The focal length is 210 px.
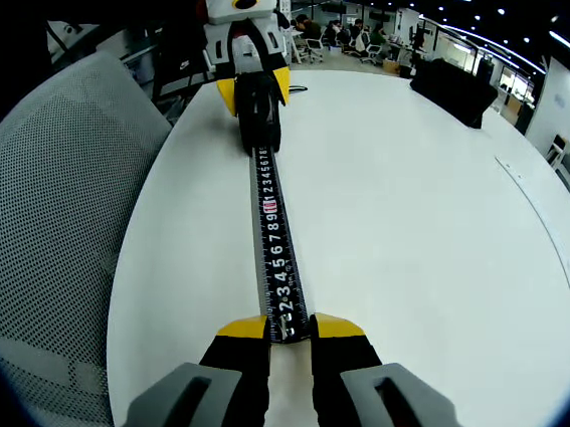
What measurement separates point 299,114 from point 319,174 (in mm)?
148

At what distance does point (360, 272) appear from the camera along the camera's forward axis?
0.144 meters

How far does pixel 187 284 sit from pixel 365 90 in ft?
1.588

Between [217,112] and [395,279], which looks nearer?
[395,279]

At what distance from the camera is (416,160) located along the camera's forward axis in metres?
0.229

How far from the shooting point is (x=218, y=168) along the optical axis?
8.87 inches

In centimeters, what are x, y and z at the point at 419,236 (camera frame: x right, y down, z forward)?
(11.8, 2.0, 16.0)

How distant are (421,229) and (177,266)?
21.1cm

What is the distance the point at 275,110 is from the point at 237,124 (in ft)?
0.351

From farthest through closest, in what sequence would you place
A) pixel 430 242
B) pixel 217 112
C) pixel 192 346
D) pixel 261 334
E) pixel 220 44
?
pixel 217 112, pixel 220 44, pixel 430 242, pixel 192 346, pixel 261 334

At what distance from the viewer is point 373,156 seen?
0.232 metres

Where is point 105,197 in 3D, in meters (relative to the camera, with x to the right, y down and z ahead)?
(-0.206, -0.020, 0.180)

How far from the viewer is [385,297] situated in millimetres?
130

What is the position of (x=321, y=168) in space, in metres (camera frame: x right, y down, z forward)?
(0.038, -0.047, 0.218)

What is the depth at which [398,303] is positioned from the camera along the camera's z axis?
0.126 metres

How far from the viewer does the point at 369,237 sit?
0.534 ft

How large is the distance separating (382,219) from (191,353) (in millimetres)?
183

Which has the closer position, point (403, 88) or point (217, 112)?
point (217, 112)

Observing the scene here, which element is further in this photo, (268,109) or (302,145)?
(302,145)

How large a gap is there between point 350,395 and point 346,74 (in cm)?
63.9

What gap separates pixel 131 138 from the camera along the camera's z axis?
0.748 ft

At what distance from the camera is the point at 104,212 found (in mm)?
175

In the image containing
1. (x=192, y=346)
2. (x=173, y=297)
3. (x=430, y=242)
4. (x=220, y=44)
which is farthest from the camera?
(x=220, y=44)
